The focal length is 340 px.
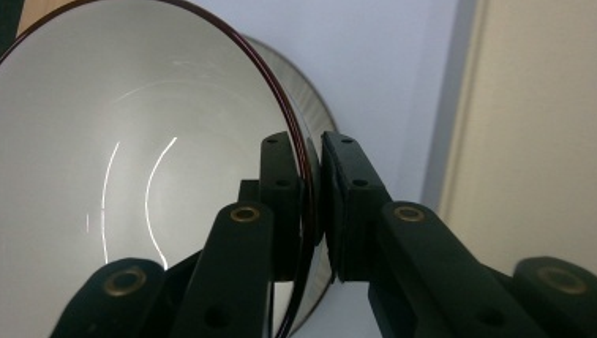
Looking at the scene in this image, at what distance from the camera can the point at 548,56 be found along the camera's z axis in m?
0.176

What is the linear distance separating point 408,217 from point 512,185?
129 mm

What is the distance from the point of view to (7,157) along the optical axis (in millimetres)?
139

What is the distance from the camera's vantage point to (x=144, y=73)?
131 millimetres

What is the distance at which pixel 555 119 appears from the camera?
0.173 m

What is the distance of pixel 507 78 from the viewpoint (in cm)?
17.8

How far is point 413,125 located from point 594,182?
0.285 feet

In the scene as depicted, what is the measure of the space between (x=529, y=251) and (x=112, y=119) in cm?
20.4

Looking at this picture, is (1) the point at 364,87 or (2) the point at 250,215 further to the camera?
(1) the point at 364,87

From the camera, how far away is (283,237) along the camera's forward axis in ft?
0.270

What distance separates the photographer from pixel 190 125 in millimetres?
139

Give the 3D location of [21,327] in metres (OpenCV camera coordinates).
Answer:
(-0.110, 0.063, 0.129)

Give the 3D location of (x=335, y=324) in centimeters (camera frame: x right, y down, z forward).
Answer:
(2.0, 8.6, 18.7)

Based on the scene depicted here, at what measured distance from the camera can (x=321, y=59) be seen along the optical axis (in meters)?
0.200

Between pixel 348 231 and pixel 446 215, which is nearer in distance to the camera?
pixel 348 231

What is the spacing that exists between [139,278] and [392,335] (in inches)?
1.99

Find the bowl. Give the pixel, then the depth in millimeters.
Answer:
[108,184], 152 millimeters
